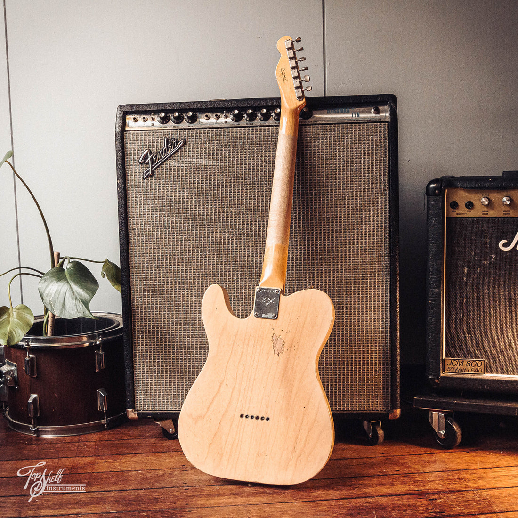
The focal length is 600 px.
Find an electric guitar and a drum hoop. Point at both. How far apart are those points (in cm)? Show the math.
Electric guitar: pixel (264, 350), depth ≈ 128.6 cm
Drum hoop: pixel (78, 336), depth ≈ 150.7 cm
Offset across the image ≈ 46.4 cm
Depth offset = 150.7 - 128.6 = 22.1 cm
Straight-line distance = sqrt(offset across the image^2 + depth offset^2) = sqrt(46.4^2 + 22.1^2) = 51.4 cm
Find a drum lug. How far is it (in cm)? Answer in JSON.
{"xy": [34, 410], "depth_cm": 150.7}
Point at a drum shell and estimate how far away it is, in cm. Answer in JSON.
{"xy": [69, 379], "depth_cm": 150.8}
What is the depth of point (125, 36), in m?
1.758
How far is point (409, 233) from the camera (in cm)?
175.4
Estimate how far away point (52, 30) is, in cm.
176.9
